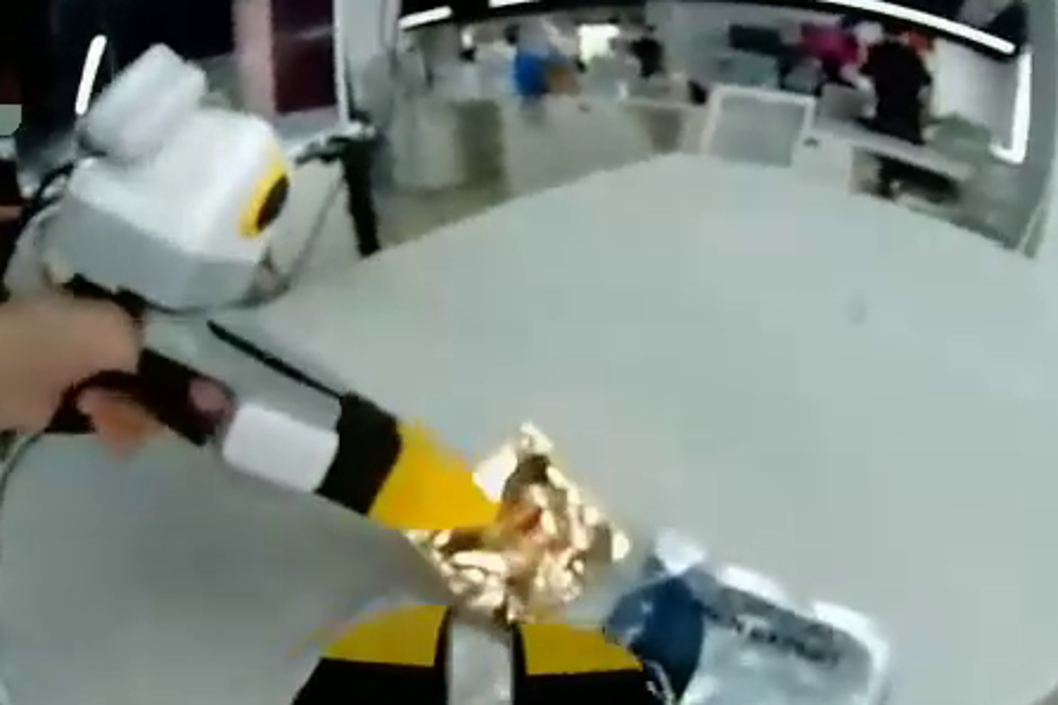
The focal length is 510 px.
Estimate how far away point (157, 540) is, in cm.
21.4
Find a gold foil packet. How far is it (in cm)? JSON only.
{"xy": [513, 570], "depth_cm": 17.4}
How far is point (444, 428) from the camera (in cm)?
27.3
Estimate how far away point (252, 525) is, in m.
0.222
